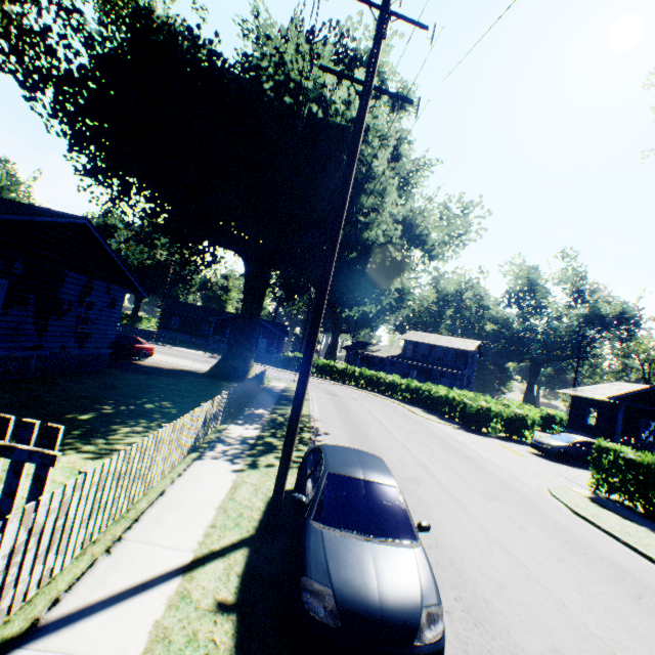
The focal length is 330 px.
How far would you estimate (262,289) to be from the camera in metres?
24.0

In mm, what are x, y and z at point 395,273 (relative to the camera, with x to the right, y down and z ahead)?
(5777, -4560, 27797)

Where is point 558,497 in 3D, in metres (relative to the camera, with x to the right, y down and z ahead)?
(8.36, 6.17, 11.87)

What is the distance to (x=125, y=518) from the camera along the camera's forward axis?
543cm

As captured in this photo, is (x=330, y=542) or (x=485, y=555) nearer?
(x=330, y=542)

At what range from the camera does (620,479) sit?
42.5 feet

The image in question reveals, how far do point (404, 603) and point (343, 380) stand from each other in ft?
124

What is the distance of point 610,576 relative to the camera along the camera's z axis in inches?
284

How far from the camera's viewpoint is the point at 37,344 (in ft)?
42.4

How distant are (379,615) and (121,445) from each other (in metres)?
7.69

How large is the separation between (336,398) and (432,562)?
1960cm

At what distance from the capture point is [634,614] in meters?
6.00

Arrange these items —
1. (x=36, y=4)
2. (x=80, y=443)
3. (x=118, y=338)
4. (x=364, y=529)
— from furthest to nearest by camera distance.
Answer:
(x=118, y=338)
(x=36, y=4)
(x=80, y=443)
(x=364, y=529)

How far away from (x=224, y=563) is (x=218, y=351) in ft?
150

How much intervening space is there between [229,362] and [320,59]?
59.0 feet

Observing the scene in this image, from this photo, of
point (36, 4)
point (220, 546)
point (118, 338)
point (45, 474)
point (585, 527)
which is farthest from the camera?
point (118, 338)

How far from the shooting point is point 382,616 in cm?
355

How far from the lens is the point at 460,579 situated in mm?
5914

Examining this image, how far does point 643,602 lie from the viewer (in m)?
6.48

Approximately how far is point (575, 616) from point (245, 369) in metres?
20.6

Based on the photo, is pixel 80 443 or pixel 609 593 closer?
pixel 609 593

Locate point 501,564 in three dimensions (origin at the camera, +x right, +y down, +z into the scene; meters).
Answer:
(3.59, 4.87, 6.73)

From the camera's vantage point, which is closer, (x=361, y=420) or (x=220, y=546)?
(x=220, y=546)
